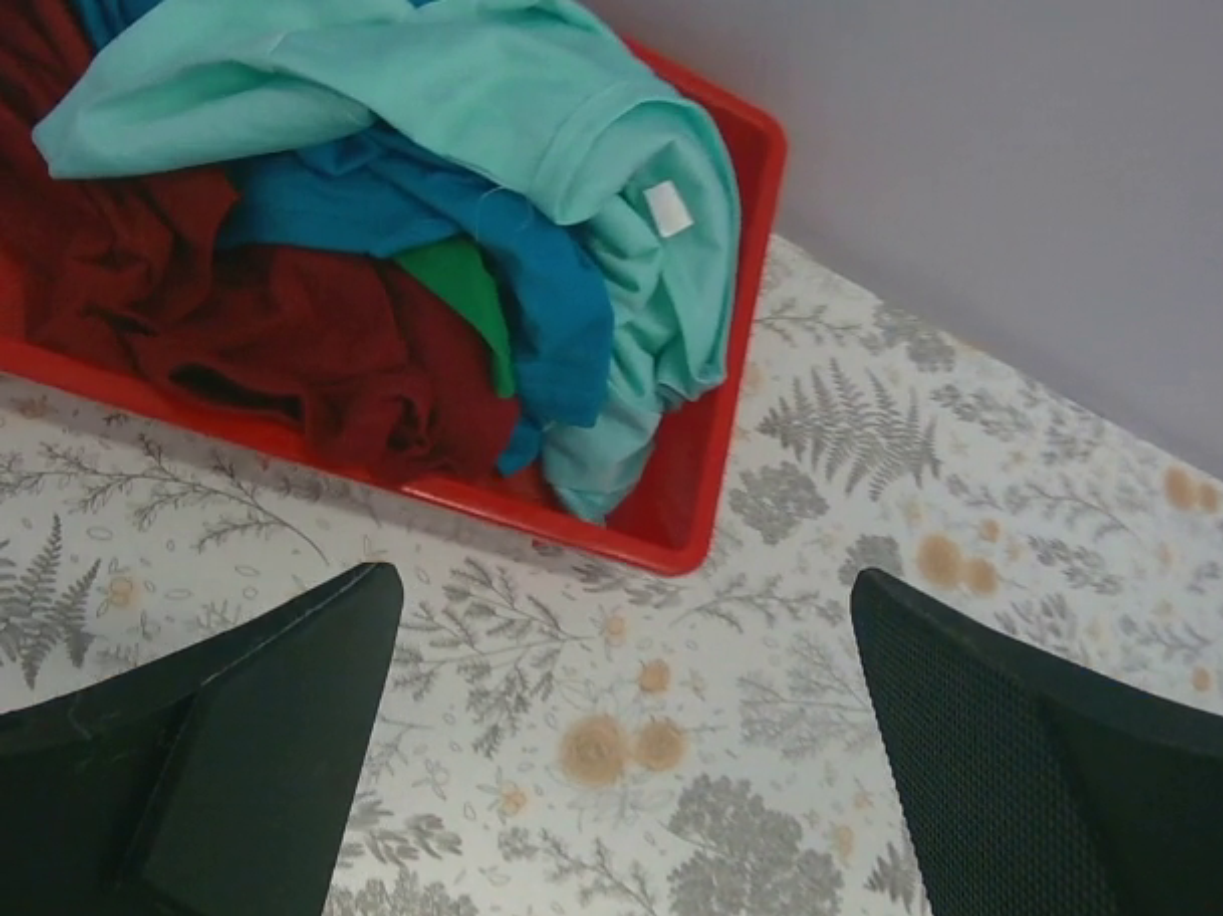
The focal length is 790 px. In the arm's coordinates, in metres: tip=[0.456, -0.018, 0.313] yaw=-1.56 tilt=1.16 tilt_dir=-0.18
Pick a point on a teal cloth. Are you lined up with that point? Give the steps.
Teal cloth: pixel (519, 91)
Where the gripper would land if it went straight down: (394, 648)
Gap right in the image ~ 0.013 m
Gap up in the image ~ 0.229 m
Image right, in the arm's axes = (cos(yaw), sin(yaw)) = (cos(-1.56), sin(-1.56)) = (0.011, -1.000)
Image up, in the arm's axes = (-sin(yaw), cos(yaw)) = (1.000, 0.011)
Move = gap right * image right + gap up * image up = 0.013 * (0.011, -1.000) + 0.229 * (1.000, 0.011) = (0.229, -0.010) m
New position = tip + move = (0.456, -0.018) + (0.229, -0.010) = (0.685, -0.028) m
Distance to move = sqrt(0.229**2 + (-0.010)**2) = 0.229 m
Lined up (within 0.02 m)? 0.229 >= 0.02, so no
